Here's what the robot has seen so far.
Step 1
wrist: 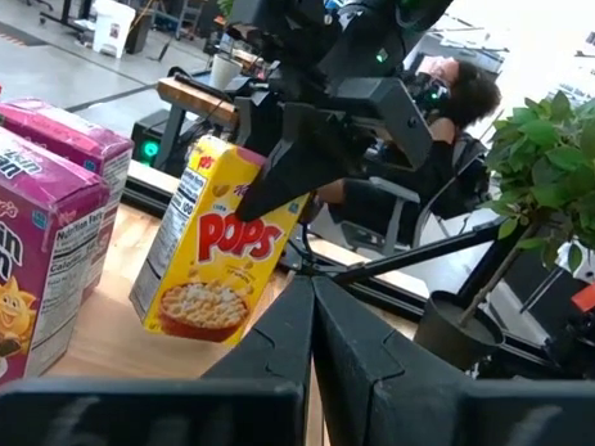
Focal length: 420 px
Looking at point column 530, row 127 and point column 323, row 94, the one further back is point column 530, row 127.
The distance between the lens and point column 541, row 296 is 2.93 m.
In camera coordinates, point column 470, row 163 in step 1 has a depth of 2.21 m.
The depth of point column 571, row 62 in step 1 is 3.94 m.
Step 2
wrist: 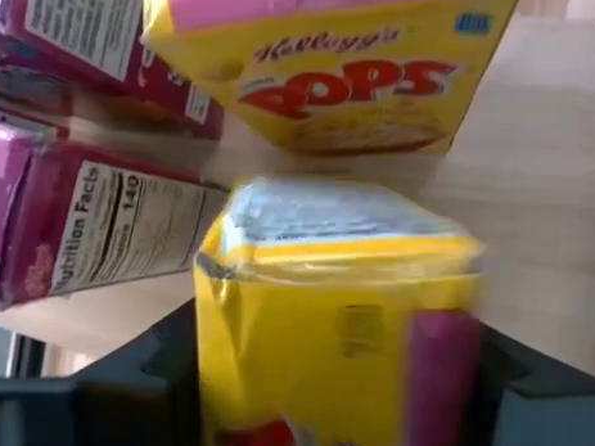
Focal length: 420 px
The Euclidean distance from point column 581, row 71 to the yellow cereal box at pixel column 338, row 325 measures 0.18 m.
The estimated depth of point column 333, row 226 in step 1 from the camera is 2.28 m.
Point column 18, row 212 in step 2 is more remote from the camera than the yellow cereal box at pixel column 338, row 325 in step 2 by 0.03 m.
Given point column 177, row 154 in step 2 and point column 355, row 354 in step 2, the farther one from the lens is point column 177, row 154 in step 2.
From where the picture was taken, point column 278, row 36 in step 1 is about 0.24 m away.
